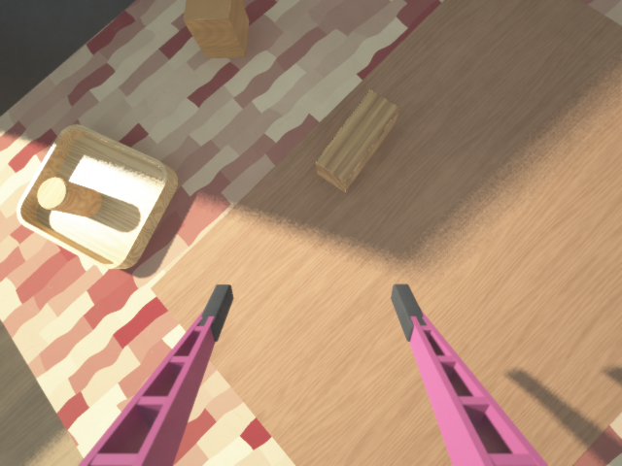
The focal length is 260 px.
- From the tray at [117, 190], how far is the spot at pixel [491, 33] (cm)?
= 40.4
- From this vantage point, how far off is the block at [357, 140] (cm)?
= 21.9
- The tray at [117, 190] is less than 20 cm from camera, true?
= no
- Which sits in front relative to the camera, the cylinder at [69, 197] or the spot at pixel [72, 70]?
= cylinder at [69, 197]
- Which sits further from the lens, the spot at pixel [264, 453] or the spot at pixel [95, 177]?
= spot at pixel [95, 177]
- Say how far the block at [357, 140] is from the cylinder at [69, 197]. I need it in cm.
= 26.0
